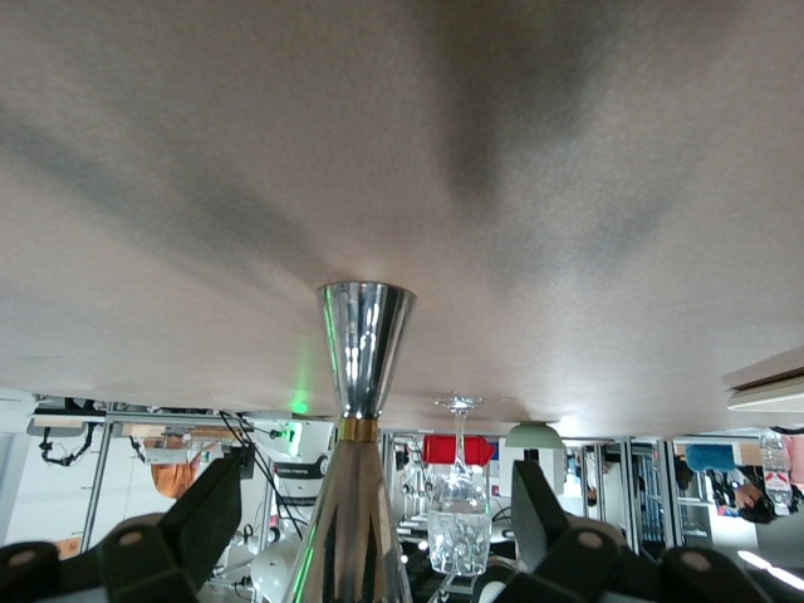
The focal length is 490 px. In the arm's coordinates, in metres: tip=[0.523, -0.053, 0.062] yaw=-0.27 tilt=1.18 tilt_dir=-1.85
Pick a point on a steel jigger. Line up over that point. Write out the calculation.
Steel jigger: pixel (362, 377)
Spot straight below the gripper: (375, 490)
Error right in the image ≈ -0.006 m
Error up in the image ≈ -0.004 m
Image right, in the arm's axes = (cos(yaw), sin(yaw)) = (cos(-0.27), sin(-0.27)) = (0.964, -0.267)
Image up, in the arm's axes = (-sin(yaw), cos(yaw)) = (0.267, 0.964)
Move = error right × image right + error up × image up = -0.006 × (0.964, -0.267) + (-0.004) × (0.267, 0.964) = (-0.007, -0.002) m
Target = tip + move = (0.523, -0.053) + (-0.007, -0.002) = (0.516, -0.055) m
Distance to move = √((-0.007)² + (-0.002)²) = 0.007 m
Lined up already (within 0.02 m)? 0.007 < 0.02, so yes
